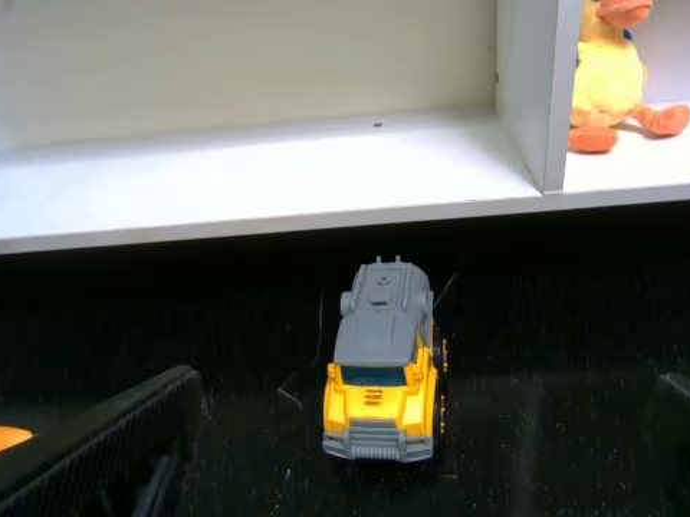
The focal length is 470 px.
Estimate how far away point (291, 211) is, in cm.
30.4
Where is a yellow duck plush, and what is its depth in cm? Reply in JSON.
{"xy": [610, 79], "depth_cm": 33.2}
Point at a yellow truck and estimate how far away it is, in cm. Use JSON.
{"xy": [385, 371], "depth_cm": 22.5}
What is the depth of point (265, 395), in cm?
29.9
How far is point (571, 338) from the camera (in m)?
0.318
